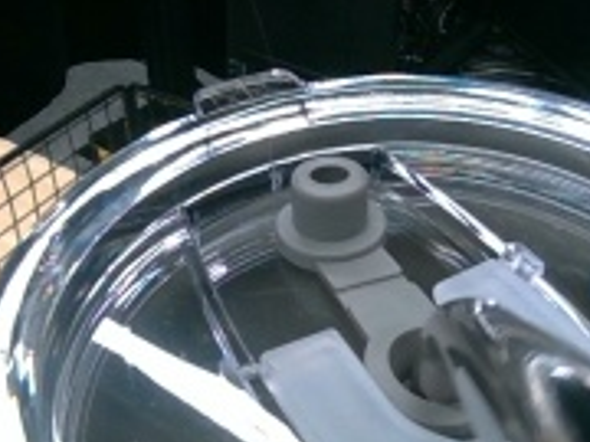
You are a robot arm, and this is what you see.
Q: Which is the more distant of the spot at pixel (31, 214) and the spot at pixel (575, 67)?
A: the spot at pixel (575, 67)
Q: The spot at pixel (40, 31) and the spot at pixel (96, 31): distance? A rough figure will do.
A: 0.2 m
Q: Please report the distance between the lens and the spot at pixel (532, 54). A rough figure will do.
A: 1.9 m
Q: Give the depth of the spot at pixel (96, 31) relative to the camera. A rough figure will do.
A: 1.7 m
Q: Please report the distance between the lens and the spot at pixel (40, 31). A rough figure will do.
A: 1.5 m
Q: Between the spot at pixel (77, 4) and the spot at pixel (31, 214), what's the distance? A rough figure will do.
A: 1.3 m
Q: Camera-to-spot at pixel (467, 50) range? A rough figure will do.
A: 1.9 m
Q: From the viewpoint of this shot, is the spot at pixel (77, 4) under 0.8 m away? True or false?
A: false
